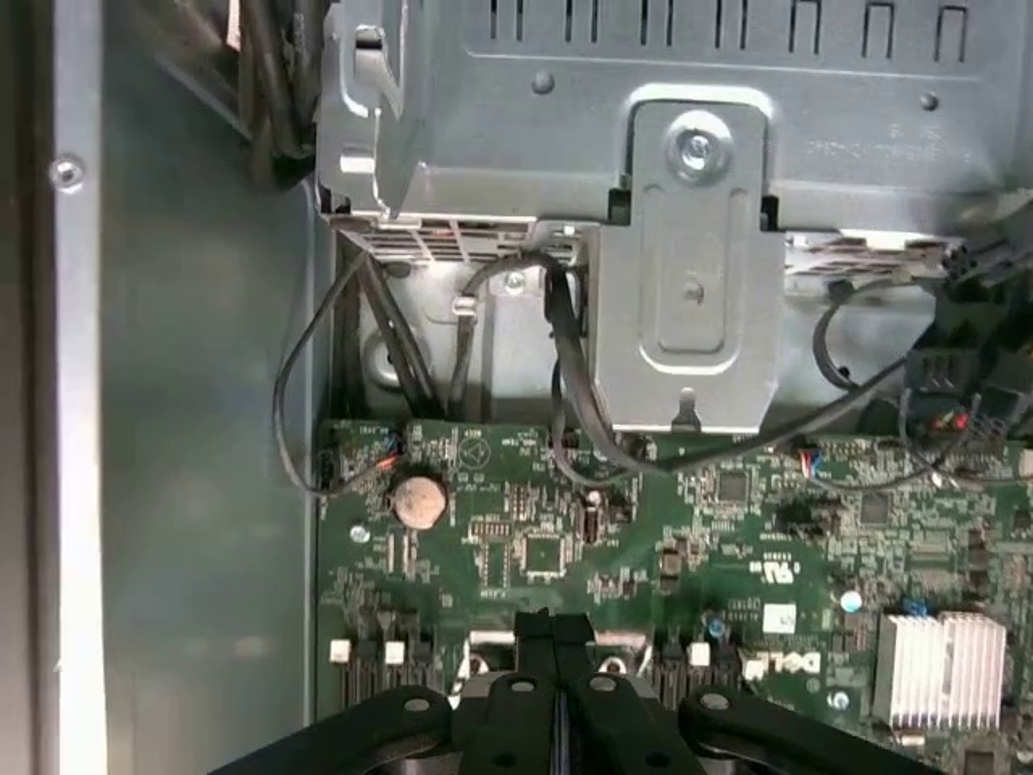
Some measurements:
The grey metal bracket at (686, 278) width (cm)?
5.0
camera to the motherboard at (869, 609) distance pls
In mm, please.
259
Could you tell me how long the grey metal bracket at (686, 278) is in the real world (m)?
0.083
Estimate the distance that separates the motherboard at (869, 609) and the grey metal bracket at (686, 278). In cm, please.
18.1
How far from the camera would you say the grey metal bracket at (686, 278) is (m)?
0.165
